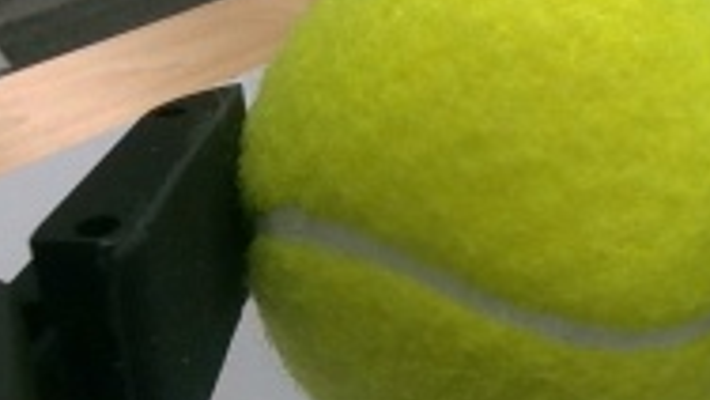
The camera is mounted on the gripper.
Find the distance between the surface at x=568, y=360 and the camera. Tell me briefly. Maybe 0.076 meters.
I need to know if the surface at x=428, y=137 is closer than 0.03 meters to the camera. no
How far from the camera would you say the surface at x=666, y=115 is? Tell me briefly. About 0.075 meters from the camera.
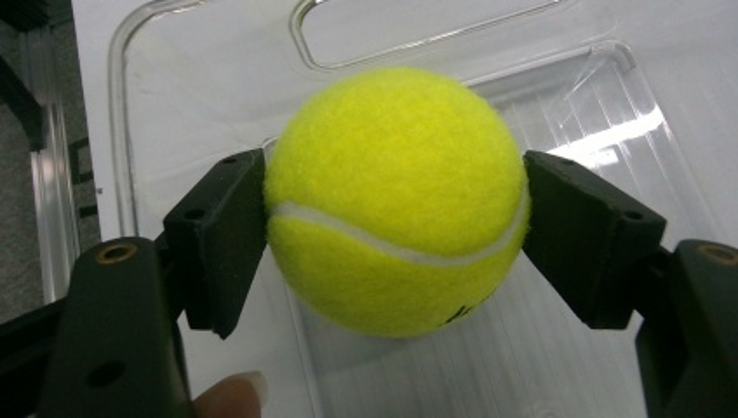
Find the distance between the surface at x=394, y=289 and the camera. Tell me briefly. Maybe 0.082 meters.
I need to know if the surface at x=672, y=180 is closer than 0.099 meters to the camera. no
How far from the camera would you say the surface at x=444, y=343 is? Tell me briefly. About 0.123 meters from the camera.
